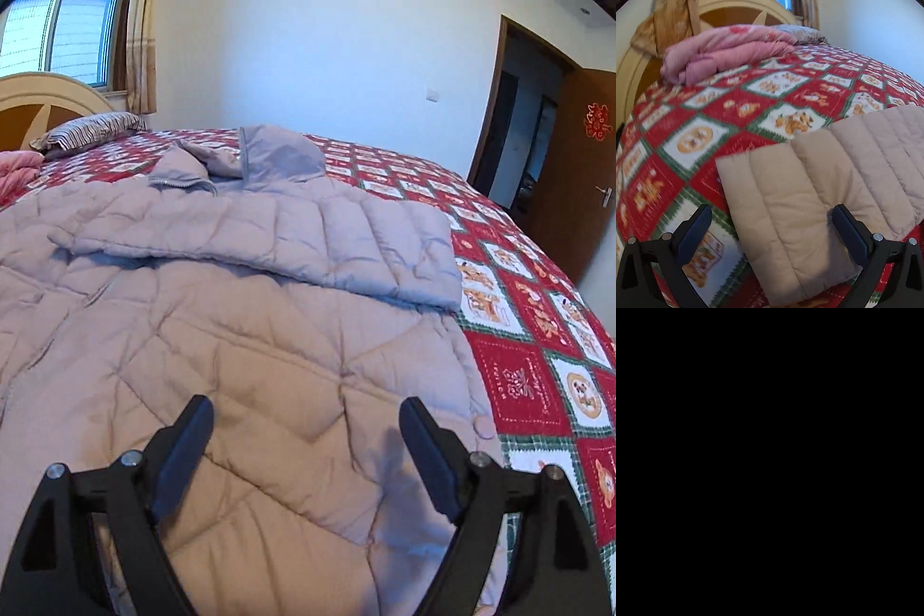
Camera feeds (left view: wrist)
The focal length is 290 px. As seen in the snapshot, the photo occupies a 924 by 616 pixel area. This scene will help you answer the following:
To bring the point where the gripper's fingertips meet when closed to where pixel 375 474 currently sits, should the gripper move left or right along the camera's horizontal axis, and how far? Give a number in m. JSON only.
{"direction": "right", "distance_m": 0.029}

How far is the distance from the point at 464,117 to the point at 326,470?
8.037 feet

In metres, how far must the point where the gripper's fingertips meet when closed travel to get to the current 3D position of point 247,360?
0.03

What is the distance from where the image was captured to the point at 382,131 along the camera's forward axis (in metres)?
1.82

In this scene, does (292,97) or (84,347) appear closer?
(84,347)

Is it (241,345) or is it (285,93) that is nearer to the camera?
(241,345)

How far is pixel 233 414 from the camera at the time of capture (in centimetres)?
11.2

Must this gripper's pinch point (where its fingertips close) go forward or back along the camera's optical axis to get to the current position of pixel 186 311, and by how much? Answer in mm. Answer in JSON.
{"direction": "forward", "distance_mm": 23}

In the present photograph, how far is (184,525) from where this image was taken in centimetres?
7.4

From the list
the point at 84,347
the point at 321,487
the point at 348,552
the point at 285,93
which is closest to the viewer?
the point at 348,552

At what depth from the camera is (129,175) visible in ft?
1.60

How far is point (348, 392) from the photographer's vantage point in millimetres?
133

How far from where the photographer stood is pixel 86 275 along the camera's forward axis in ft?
0.52

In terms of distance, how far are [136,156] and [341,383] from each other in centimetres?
87.5

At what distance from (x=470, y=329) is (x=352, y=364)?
0.14 meters

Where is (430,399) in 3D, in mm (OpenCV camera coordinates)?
(62, 45, 132)

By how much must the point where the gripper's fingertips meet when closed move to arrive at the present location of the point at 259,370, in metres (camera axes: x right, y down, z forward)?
(-0.021, -0.015, 0.002)

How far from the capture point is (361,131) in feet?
6.05

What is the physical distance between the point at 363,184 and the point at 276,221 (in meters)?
0.35

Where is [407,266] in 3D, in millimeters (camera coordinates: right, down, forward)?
(78, -33, 219)

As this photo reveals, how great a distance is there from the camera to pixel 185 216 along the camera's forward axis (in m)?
0.24

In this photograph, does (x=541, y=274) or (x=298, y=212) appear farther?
(x=541, y=274)

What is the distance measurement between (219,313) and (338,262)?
3.86 inches

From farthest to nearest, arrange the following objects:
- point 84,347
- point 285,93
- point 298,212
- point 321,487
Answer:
1. point 285,93
2. point 298,212
3. point 84,347
4. point 321,487

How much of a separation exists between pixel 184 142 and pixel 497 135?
3973mm

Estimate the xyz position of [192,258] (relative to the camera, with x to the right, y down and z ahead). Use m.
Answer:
(-0.082, -0.036, 0.194)

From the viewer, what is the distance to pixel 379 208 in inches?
11.27
